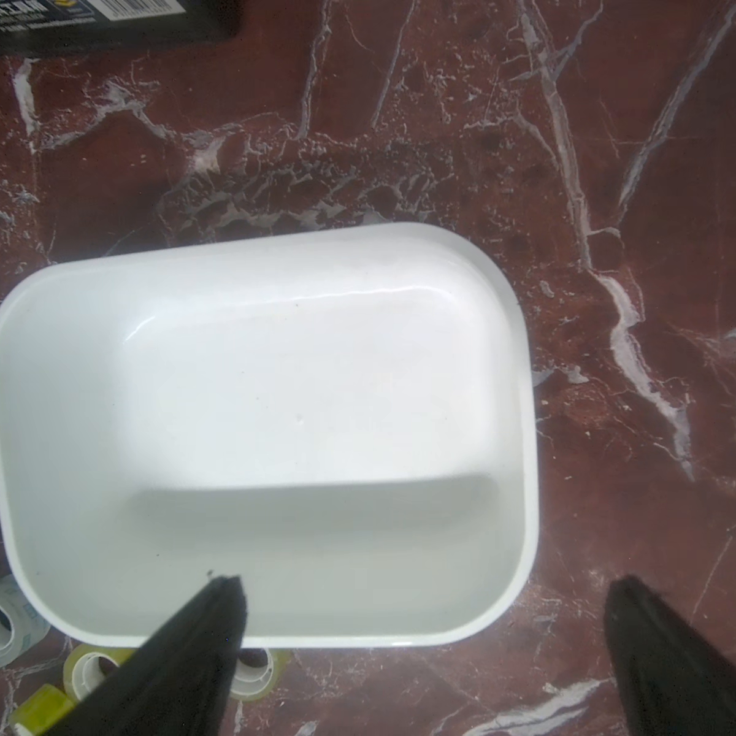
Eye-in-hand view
### How far forward of the tool tip is the yellowish tape roll at <86, 665>, along the tool axis?
3.4 in ahead.

### Is the yellowish tape roll at <86, 665> on the left or right of the gripper as seen in the photo?
I'm going with left.

### Using the camera on the wrist, should the hand be nudged up or down to point right at the yellowish tape roll at <86, 665>?
Direction: down.

